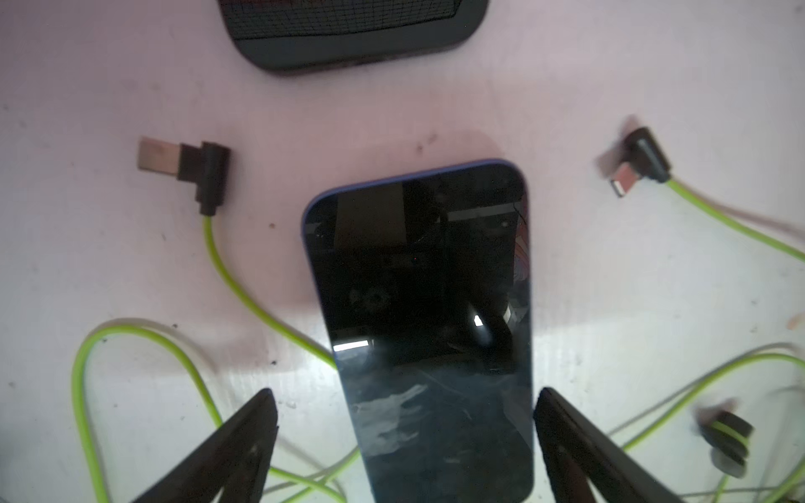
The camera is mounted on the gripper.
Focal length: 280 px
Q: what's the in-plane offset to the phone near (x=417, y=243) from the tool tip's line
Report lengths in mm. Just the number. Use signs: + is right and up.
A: [+5, +47]
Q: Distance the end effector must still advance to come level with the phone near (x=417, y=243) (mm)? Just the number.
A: 22
